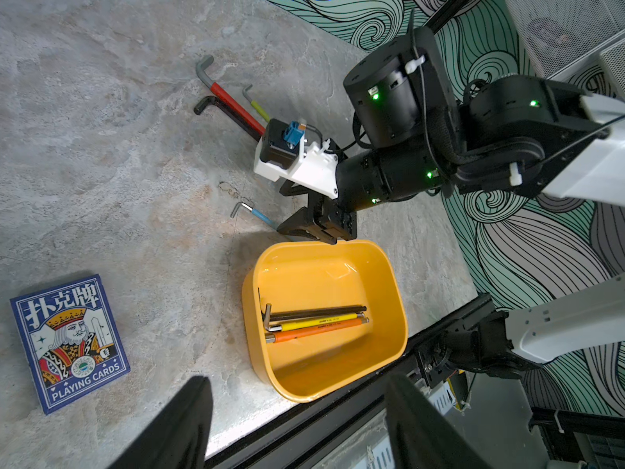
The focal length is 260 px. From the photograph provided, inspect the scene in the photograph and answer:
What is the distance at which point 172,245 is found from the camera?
29.9 centimetres

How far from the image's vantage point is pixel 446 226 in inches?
28.90

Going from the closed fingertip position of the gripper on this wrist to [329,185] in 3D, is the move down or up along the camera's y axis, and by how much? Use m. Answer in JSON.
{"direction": "up", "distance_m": 0.103}

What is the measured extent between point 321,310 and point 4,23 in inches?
18.99

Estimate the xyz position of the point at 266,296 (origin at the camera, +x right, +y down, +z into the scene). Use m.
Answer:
(-0.062, 0.078, 0.345)

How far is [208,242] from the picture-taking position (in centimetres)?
32.6

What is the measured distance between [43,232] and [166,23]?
34.0cm

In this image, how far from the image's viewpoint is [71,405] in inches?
8.22

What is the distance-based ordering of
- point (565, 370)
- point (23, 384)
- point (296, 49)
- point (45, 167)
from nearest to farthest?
point (23, 384)
point (45, 167)
point (296, 49)
point (565, 370)

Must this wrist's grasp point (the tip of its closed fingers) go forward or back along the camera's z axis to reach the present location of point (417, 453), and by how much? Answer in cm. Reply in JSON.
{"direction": "back", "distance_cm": 2.2}

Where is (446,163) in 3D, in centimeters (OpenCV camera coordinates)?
(11.6, -5.8, 23.7)

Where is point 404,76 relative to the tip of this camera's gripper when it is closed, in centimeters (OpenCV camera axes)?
(7.7, -16.9, 11.9)

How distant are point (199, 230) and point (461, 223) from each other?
0.742 m

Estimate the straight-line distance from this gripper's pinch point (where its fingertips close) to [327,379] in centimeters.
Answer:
25.4

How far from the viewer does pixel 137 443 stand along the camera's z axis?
0.062m

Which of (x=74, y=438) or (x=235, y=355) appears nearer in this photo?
(x=74, y=438)

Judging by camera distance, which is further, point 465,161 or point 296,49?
point 296,49

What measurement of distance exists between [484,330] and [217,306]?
44.4cm

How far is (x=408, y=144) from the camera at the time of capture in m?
0.251

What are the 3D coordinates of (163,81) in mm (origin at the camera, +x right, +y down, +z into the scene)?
(-210, -200, 358)

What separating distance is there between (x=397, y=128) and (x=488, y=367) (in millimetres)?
429

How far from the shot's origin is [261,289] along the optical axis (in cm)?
34.4

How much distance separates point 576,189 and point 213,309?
362mm

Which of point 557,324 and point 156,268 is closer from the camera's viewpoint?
point 156,268

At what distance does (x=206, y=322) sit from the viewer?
29.5cm

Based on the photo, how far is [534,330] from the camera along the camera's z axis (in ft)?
1.289

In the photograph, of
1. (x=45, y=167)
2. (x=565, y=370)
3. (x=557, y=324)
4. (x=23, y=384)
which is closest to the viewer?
(x=23, y=384)
